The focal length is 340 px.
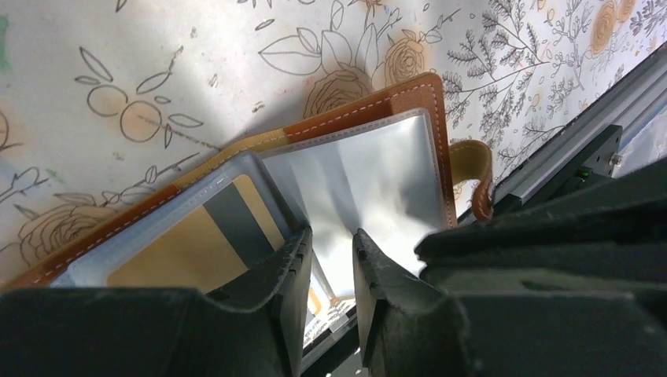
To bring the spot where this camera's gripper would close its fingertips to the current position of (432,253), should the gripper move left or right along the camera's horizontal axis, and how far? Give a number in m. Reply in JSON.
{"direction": "right", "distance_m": 0.041}

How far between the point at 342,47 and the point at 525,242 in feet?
0.337

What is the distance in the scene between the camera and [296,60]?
0.127 meters

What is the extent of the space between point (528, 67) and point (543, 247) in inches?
6.27

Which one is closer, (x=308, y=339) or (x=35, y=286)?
(x=35, y=286)

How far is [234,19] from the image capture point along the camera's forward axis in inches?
4.32

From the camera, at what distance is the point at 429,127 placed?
0.122 m

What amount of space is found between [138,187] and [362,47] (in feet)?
0.332

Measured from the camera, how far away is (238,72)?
0.116 m

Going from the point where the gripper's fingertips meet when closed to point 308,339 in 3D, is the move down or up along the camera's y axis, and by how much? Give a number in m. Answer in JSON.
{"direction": "down", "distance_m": 0.062}

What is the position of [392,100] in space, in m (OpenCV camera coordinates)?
(0.020, -0.031, 0.116)

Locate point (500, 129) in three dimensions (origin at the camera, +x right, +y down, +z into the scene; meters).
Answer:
(0.111, -0.042, 0.226)

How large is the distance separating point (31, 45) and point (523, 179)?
0.302 metres

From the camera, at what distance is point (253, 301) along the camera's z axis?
0.070 metres

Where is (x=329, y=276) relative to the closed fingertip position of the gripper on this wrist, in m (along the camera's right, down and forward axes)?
(0.000, 0.022, 0.012)

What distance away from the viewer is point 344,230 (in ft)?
0.483

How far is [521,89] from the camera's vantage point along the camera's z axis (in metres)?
0.225

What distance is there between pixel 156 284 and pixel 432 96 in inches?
4.41

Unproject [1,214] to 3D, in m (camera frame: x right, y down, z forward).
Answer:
(-0.091, 0.006, 0.092)

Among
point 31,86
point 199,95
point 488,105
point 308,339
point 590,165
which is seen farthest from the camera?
point 590,165

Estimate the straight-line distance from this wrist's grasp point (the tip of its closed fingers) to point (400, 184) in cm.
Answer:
3.8

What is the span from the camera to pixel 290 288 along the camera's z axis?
0.084m

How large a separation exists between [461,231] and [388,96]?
5.8cm

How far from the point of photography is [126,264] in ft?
0.335

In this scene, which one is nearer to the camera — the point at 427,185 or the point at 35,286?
the point at 35,286

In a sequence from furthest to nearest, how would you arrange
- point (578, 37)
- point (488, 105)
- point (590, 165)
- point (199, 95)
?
point (590, 165)
point (578, 37)
point (488, 105)
point (199, 95)

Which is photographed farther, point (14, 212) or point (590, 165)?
point (590, 165)
